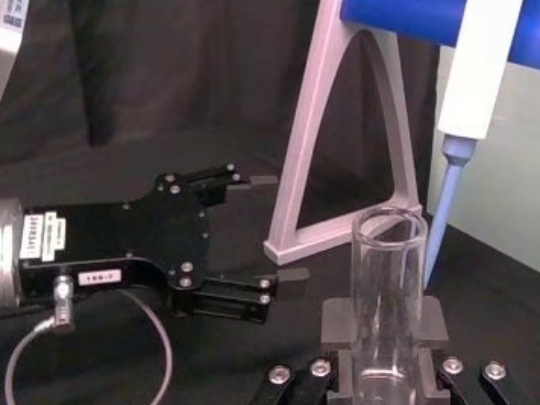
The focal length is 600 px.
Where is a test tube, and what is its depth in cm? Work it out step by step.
Pixel: (389, 234)
Opposite edges: (354, 322), (419, 322)
Size in the image = 419 - 354 = 65 px
True size: about 1.5 cm
Depth = focal length * true size / size in the image = 600 * 1.5 / 65 = 13.8 cm
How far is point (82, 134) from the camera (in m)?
0.735
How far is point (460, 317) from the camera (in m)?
0.457
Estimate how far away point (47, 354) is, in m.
0.399
